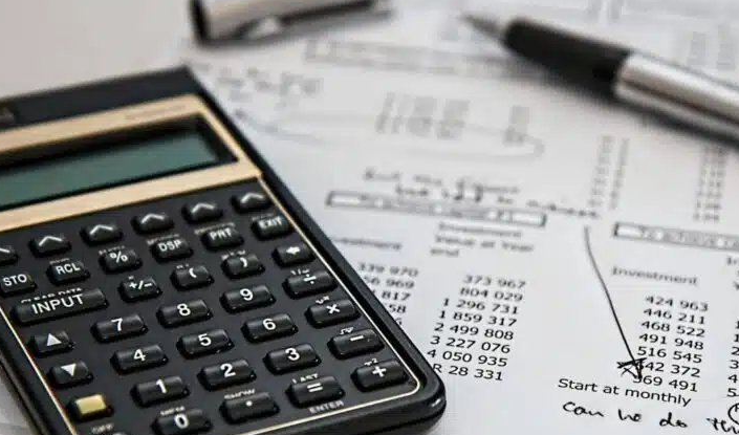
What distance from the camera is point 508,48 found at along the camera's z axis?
611 mm

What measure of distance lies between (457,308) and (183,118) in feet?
0.43

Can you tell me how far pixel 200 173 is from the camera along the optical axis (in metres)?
0.49

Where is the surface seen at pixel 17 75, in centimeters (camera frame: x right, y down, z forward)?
(-15, -6, 60)

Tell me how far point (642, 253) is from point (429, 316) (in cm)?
9

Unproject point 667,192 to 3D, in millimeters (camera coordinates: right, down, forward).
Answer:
(115, -10, 528)

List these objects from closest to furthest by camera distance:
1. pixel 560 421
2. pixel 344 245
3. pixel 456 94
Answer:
pixel 560 421 < pixel 344 245 < pixel 456 94

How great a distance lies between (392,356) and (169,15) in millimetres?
286

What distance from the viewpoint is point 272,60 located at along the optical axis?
61cm

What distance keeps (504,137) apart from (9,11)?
25 cm

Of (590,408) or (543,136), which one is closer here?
(590,408)

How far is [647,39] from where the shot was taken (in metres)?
0.63

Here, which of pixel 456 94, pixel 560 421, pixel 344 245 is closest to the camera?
pixel 560 421

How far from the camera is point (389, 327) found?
426mm

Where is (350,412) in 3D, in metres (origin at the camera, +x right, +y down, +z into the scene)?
(-0.01, 0.06, 0.40)

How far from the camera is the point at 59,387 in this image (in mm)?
397

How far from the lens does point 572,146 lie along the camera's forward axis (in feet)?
1.83

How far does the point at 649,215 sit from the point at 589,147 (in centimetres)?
5

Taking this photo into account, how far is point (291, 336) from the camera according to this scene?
1.39ft

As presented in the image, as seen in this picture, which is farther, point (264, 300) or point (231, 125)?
point (231, 125)

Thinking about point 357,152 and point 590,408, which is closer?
point 590,408

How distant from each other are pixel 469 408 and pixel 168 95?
18 cm

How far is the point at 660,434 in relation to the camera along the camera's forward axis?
0.41 meters
